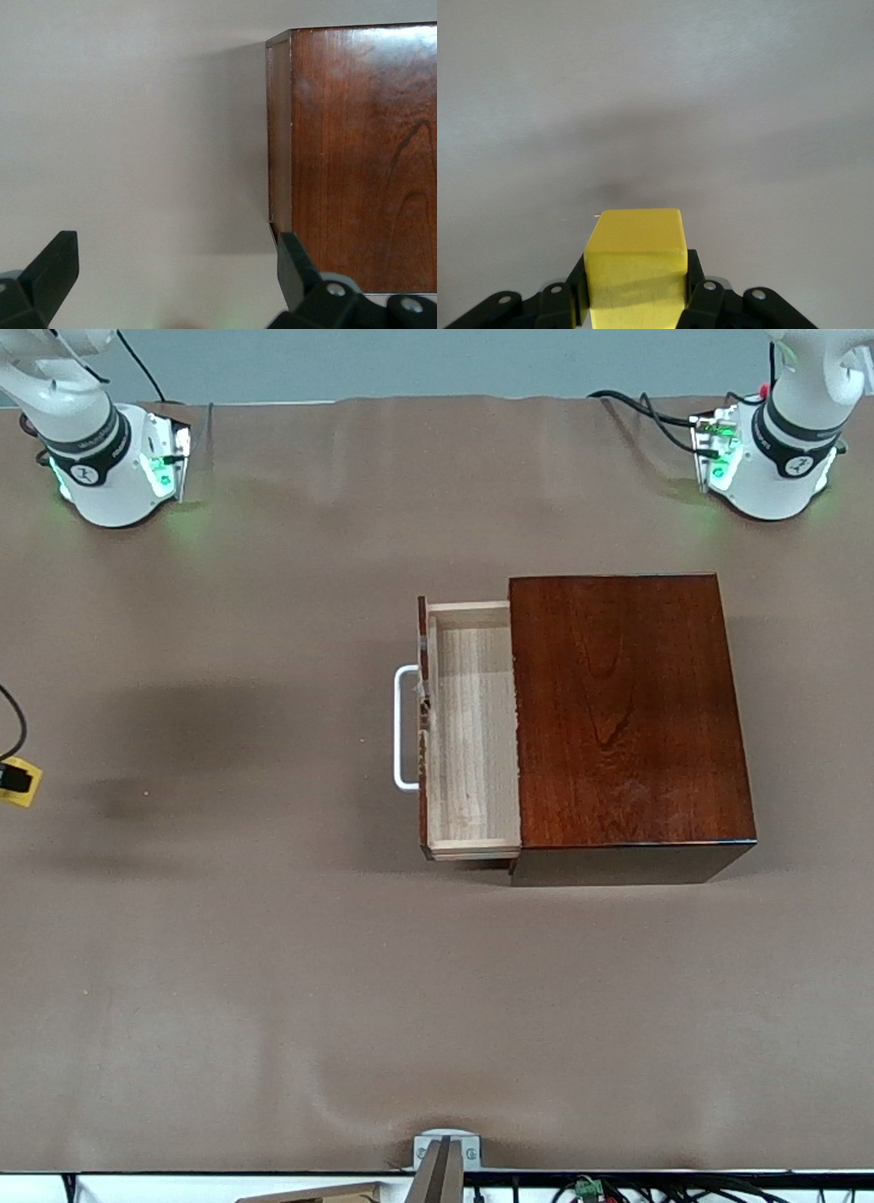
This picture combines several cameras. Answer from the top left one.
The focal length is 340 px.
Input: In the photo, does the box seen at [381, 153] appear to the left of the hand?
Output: Nope.
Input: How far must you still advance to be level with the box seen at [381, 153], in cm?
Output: Roughly 25.1 centimeters.
